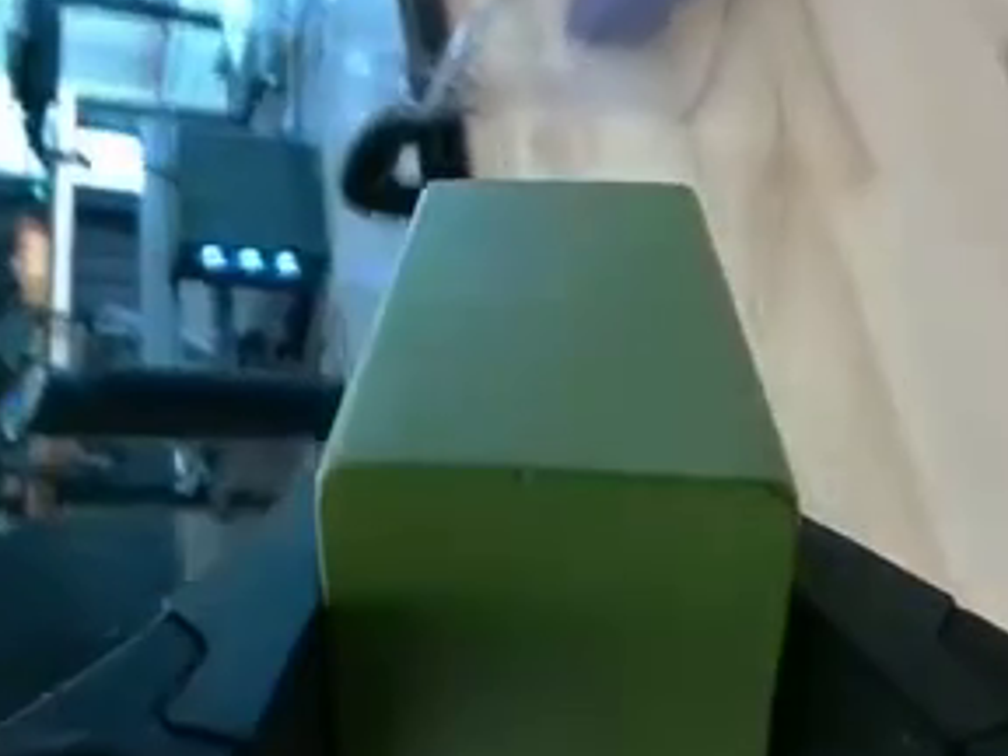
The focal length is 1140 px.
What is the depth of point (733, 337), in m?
0.087
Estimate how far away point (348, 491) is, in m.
0.074
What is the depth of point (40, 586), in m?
3.761
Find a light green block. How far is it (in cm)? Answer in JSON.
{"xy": [558, 491], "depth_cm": 7.1}
